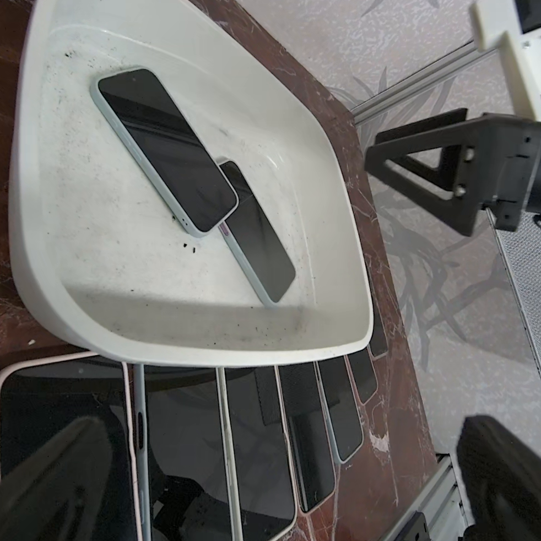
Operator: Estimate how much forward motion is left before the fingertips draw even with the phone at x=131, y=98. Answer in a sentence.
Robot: Along where the gripper points, the separation between its tips and the phone at x=131, y=98 is 26.5 centimetres.
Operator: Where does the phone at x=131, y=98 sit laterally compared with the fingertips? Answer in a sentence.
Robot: To line the gripper up with the phone at x=131, y=98, it needs to move 12.7 centimetres to the left.
